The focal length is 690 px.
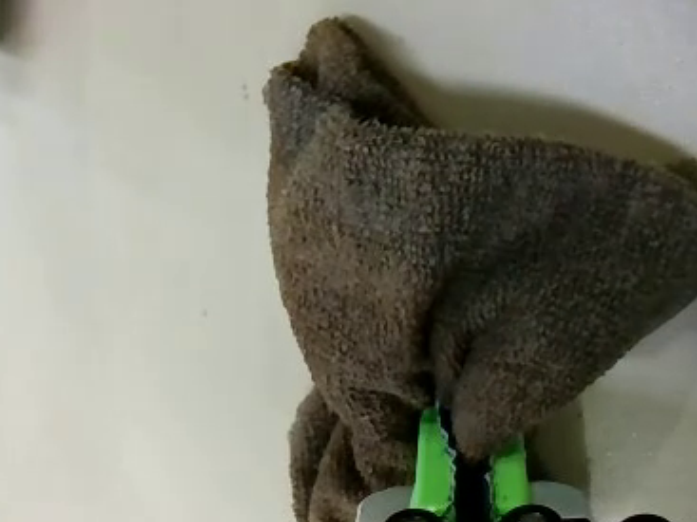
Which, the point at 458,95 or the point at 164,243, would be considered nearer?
the point at 458,95

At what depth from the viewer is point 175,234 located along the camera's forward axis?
212mm

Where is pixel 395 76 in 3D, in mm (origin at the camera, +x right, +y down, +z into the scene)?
(11, -42, 156)

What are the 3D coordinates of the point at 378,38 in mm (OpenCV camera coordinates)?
(7, -52, 156)

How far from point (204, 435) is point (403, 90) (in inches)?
5.69

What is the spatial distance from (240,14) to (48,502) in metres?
0.29

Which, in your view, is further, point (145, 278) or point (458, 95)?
point (145, 278)

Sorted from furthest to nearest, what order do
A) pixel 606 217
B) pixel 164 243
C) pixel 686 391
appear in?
pixel 164 243
pixel 686 391
pixel 606 217

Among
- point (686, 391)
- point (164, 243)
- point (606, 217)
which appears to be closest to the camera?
point (606, 217)

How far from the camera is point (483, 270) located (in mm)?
125

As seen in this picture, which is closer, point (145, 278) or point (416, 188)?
point (416, 188)

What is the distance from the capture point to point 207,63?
0.18 m

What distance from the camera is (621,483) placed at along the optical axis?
0.15 m

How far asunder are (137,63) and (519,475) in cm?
16.0

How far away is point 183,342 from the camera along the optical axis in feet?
0.74

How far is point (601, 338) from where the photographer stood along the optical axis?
119 mm

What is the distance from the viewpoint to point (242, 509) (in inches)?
9.40

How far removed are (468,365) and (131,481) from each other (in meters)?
0.20

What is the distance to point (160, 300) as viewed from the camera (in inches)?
8.93

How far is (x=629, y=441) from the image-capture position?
0.15 meters

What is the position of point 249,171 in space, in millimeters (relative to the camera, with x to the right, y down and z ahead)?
(-27, -25, 188)

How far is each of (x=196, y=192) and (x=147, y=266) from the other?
3.9 cm
